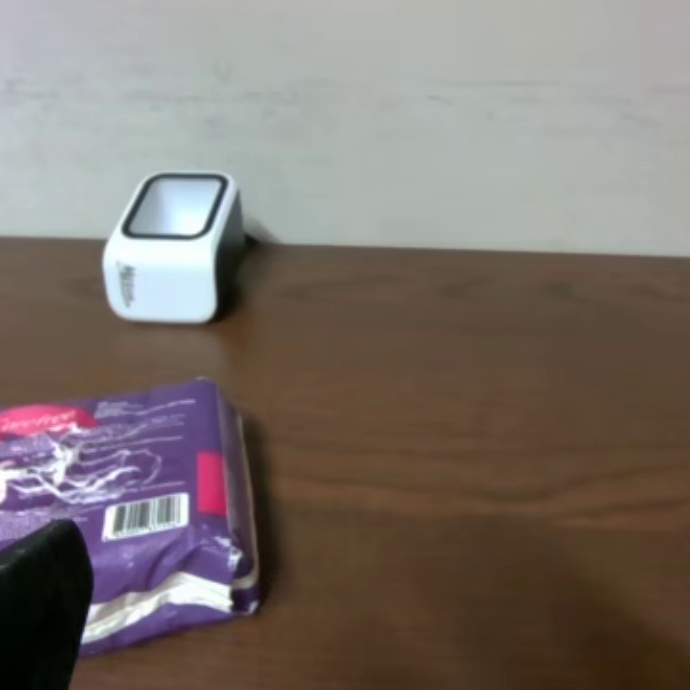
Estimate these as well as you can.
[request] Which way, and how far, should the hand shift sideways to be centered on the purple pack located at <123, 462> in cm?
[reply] left 11.6 centimetres
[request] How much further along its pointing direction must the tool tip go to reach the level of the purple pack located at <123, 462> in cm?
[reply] 14.9 centimetres
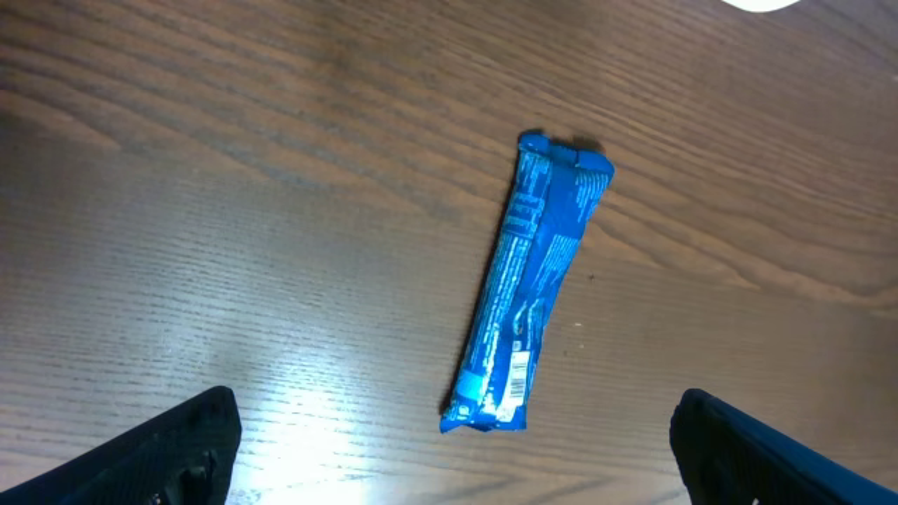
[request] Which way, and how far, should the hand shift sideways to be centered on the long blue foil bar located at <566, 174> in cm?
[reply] right 6.7 centimetres
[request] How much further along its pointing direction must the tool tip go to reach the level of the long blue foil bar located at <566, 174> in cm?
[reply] 19.2 centimetres
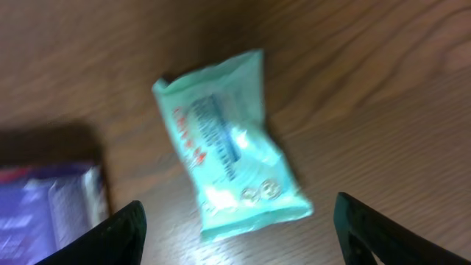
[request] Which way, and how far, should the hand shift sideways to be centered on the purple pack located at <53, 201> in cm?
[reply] left 11.0 centimetres
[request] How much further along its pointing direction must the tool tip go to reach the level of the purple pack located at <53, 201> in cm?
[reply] 4.1 centimetres
